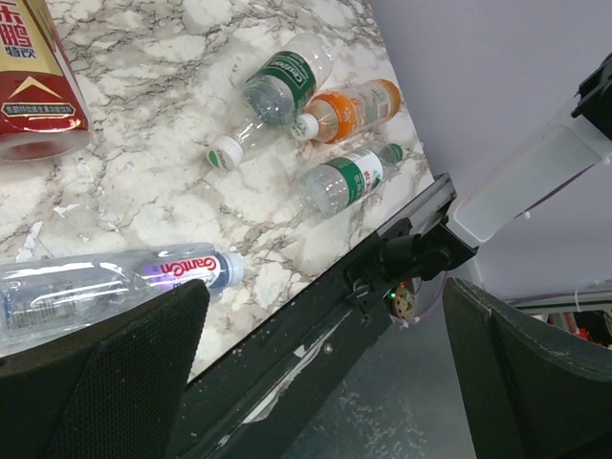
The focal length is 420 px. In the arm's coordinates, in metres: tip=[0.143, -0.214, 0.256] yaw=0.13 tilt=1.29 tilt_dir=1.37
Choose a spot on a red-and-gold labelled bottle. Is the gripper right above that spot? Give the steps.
Red-and-gold labelled bottle: at (7, 76)
Going straight down, the gripper lands at: (78, 319)
Error right in the image ~ -0.078 m
Error up in the image ~ 0.135 m
Image right, in the arm's axes = (cos(yaw), sin(yaw)) = (cos(0.13), sin(0.13)) = (0.992, 0.130)
Image up, in the arm's axes = (-sin(yaw), cos(yaw)) = (-0.130, 0.992)
Move = error right * image right + error up * image up = -0.078 * (0.992, 0.130) + 0.135 * (-0.130, 0.992) = (-0.095, 0.124) m
Goal = tip + move = (0.143, -0.214) + (-0.095, 0.124) = (0.048, -0.090) m
Length of the move = sqrt((-0.095)**2 + 0.124**2) = 0.156 m
Lined up (within 0.02 m)? 0.156 >= 0.02, so no
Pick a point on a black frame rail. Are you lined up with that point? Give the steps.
Black frame rail: at (337, 287)
Going straight down, the gripper lands at: (78, 319)
Error right in the image ~ 0.296 m
Error up in the image ~ 0.055 m
Image right, in the arm's axes = (cos(yaw), sin(yaw)) = (cos(0.13), sin(0.13)) = (0.992, 0.130)
Image up, in the arm's axes = (-sin(yaw), cos(yaw)) = (-0.130, 0.992)
Move = error right * image right + error up * image up = 0.296 * (0.992, 0.130) + 0.055 * (-0.130, 0.992) = (0.286, 0.093) m
Goal = tip + move = (0.143, -0.214) + (0.286, 0.093) = (0.429, -0.121) m
Length of the move = sqrt(0.286**2 + 0.093**2) = 0.301 m
Lined up (within 0.02 m)? 0.301 >= 0.02, so no
